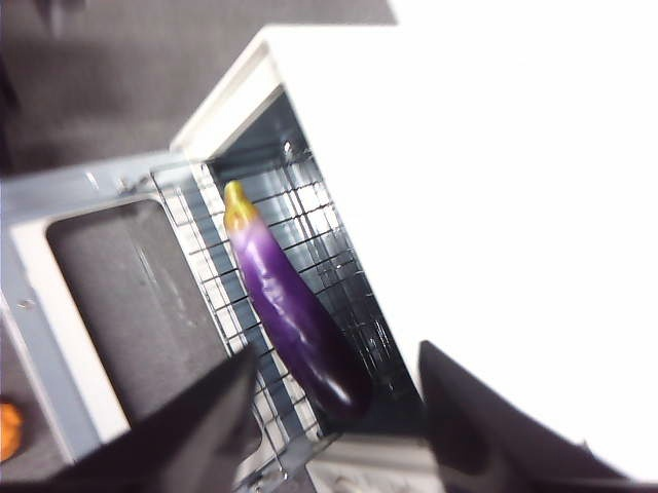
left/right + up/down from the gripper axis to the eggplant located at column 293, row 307 left: 3.2 centimeters / down: 9.2 centimeters
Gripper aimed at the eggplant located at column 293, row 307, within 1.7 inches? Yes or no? no
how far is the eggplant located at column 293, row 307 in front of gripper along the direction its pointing 19.3 centimeters
